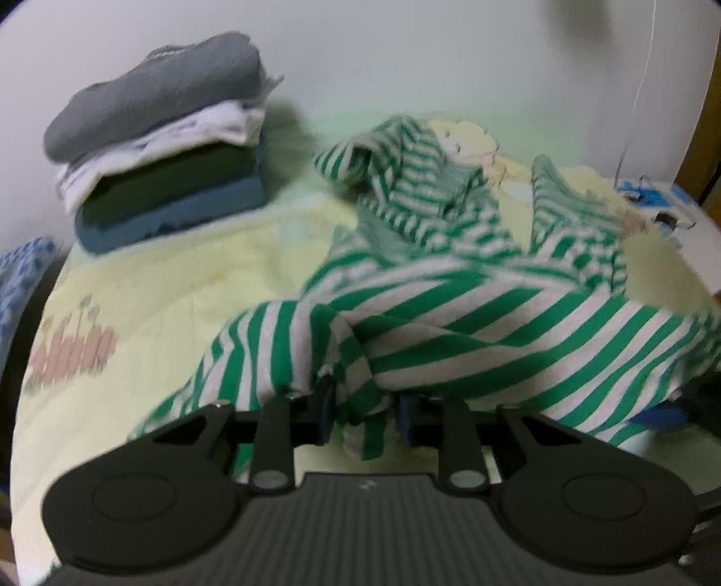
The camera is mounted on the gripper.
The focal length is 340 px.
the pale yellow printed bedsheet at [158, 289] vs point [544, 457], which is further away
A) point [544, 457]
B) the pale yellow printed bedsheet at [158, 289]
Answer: B) the pale yellow printed bedsheet at [158, 289]
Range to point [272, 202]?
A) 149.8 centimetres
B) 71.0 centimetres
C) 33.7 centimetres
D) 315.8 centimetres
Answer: C) 33.7 centimetres
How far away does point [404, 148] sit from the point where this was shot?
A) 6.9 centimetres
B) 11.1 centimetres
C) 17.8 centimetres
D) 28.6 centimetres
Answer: D) 28.6 centimetres
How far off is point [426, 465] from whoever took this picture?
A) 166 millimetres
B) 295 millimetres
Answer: A) 166 millimetres
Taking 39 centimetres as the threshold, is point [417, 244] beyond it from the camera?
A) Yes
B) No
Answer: B) No
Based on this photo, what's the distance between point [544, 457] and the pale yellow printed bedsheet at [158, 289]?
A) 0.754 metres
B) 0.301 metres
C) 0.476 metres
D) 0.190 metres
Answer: B) 0.301 metres
